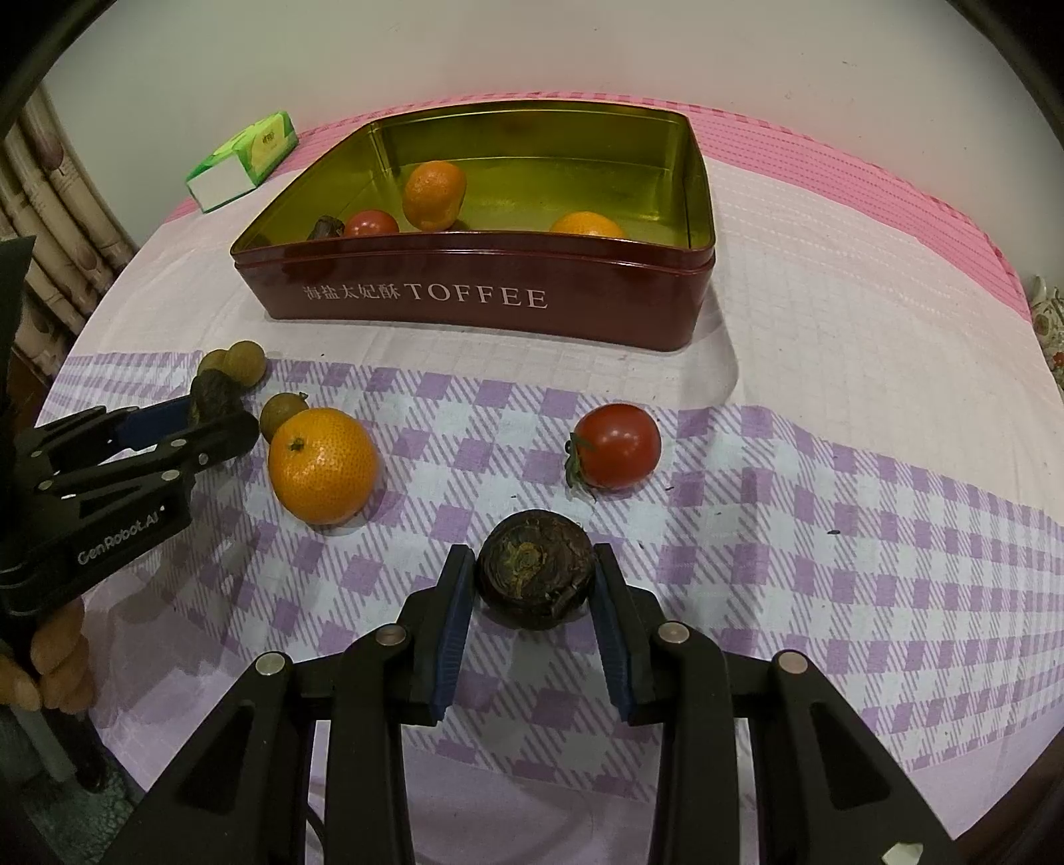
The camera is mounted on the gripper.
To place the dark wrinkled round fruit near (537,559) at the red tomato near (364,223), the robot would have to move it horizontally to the left in the image.
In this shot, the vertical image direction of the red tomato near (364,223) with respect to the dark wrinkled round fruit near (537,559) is up.
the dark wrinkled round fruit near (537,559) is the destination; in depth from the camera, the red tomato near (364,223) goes closer
